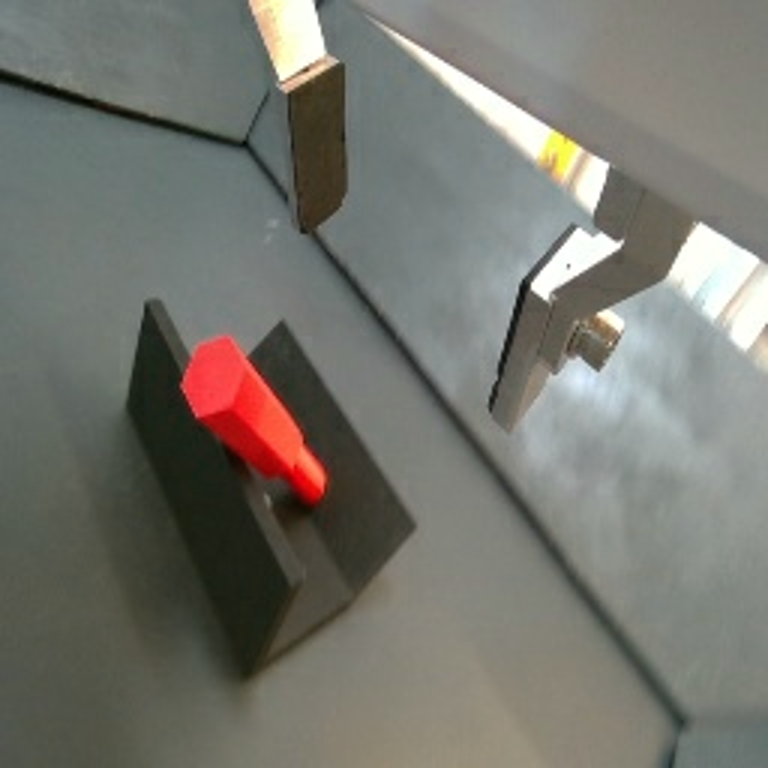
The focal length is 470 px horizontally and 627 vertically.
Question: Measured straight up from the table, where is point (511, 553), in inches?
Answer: 0.0 inches

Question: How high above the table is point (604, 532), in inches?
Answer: 1.1 inches

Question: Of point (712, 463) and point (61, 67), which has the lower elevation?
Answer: point (61, 67)

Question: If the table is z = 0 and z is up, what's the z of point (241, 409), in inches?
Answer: 3.0 inches

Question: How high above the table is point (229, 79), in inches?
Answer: 1.7 inches

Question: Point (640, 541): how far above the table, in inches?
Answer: 1.5 inches

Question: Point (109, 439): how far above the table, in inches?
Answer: 0.0 inches

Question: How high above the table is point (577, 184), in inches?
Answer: 5.9 inches

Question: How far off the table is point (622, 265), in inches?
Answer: 6.5 inches

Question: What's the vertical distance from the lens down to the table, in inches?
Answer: 6.9 inches

